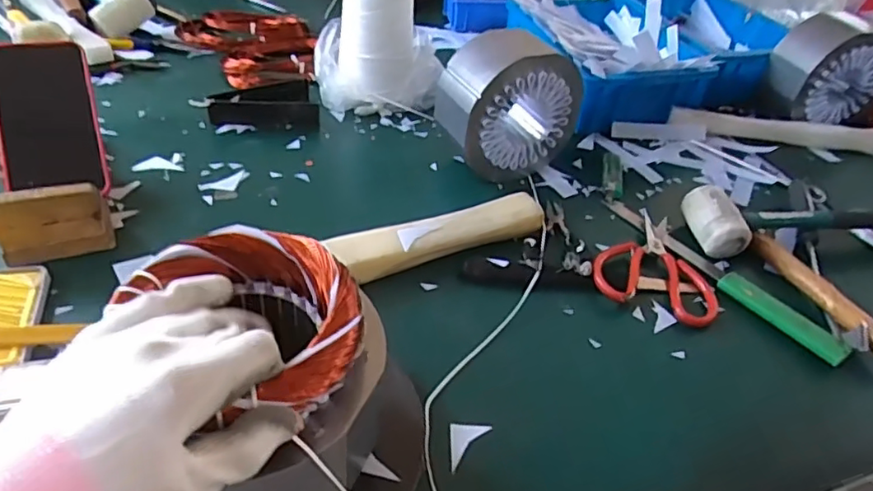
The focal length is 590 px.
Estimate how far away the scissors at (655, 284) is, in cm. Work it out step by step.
Opposite edges: (626, 242), (702, 327)
Physical size parallel to the image plane ≈ 11.4 cm
Apparent size = √((702 − 626)² + (327 − 242)²) = 114 px
Depth = focal length × physical size / apparent size = 590 × 11.4 / 114 = 59.0 cm
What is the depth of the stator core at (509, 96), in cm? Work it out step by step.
Opposite edges: (508, 28), (508, 181)
Physical size parallel to the image plane ≈ 16.9 cm
Apparent size = 181 − 28 = 153 px
Depth = focal length × physical size / apparent size = 590 × 16.9 / 153 = 65.2 cm
